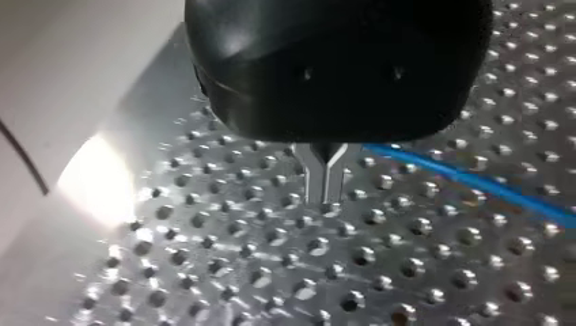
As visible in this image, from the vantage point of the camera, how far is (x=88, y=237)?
0.20 meters

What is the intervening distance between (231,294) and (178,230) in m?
0.04

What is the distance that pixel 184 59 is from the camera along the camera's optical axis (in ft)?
0.92

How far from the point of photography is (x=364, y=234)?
184 mm

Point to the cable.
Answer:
[477,184]

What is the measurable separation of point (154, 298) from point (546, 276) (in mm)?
162

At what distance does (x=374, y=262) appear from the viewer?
17.6 centimetres

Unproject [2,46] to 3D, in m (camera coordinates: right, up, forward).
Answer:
(-0.237, 0.105, 0.336)

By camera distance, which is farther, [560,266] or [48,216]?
[48,216]

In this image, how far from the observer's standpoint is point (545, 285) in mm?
160

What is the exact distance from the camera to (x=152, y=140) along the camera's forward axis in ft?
0.78

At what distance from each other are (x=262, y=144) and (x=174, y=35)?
0.13m

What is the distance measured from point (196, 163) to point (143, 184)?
30mm

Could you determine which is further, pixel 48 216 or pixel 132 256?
pixel 48 216

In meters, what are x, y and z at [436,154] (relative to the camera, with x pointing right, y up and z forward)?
(0.071, 0.011, 0.204)

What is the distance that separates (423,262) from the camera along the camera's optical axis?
17.2 centimetres

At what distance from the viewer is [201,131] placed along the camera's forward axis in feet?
0.78

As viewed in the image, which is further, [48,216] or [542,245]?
[48,216]
